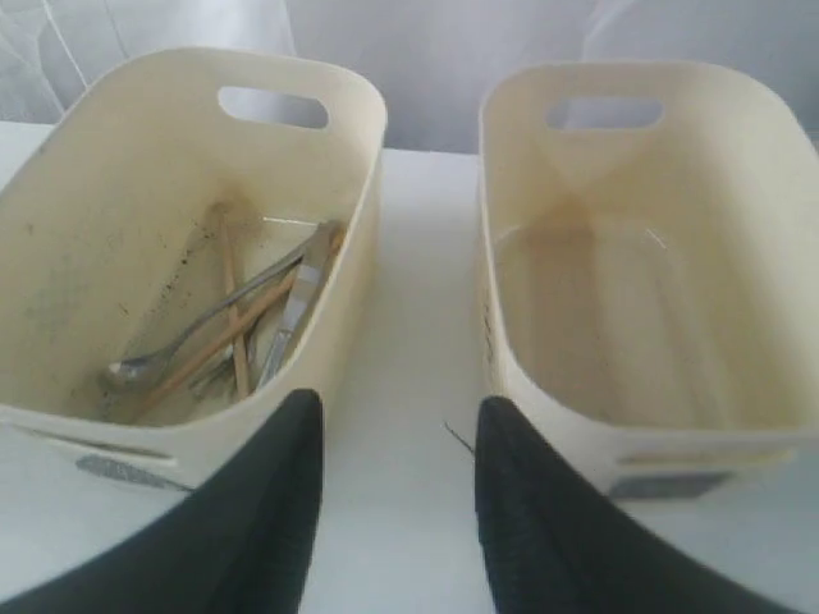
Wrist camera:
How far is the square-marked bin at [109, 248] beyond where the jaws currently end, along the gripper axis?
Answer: 27.6 centimetres ahead.
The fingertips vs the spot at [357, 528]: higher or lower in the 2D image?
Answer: In the 2D image, the fingertips appear higher than the spot at [357, 528].
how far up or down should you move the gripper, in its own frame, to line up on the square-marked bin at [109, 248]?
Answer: Move 4.4 centimetres down.
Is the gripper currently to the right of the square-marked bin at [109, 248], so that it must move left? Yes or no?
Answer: yes
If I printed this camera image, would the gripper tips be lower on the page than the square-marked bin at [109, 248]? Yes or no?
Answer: Yes.
